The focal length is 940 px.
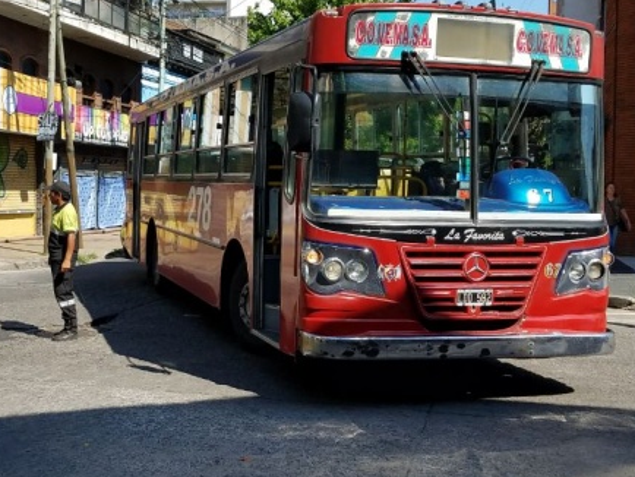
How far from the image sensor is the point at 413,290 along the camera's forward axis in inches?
273

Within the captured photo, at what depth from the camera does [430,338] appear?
694 centimetres

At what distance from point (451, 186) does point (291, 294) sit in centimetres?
148

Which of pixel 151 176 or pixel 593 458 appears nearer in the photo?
pixel 593 458

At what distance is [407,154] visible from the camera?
23.6 feet

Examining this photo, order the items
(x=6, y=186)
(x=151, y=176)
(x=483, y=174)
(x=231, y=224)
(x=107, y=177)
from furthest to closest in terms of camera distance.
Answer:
(x=107, y=177)
(x=6, y=186)
(x=151, y=176)
(x=231, y=224)
(x=483, y=174)

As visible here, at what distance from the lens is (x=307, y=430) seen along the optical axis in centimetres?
662

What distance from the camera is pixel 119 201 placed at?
33.3 meters

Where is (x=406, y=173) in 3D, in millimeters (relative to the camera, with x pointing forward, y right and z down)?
(7172, 676, -502)

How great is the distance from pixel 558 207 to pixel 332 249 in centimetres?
186

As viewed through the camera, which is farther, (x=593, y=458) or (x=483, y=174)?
(x=483, y=174)

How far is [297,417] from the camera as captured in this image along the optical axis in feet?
23.0

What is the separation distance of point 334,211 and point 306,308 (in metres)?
0.74

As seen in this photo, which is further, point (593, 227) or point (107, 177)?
point (107, 177)

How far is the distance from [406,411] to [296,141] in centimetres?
222

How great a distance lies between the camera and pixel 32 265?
20.0 meters

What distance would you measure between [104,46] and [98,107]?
209 cm

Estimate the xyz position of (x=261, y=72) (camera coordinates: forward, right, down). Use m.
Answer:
(8.43, -0.51, -1.51)

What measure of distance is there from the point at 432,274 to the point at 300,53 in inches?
79.3

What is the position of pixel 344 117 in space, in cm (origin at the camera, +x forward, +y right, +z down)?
(704, 20, -92)

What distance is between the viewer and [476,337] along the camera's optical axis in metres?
7.02

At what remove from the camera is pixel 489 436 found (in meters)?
6.50

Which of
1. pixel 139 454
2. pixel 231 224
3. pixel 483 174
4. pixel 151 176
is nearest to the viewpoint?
pixel 139 454
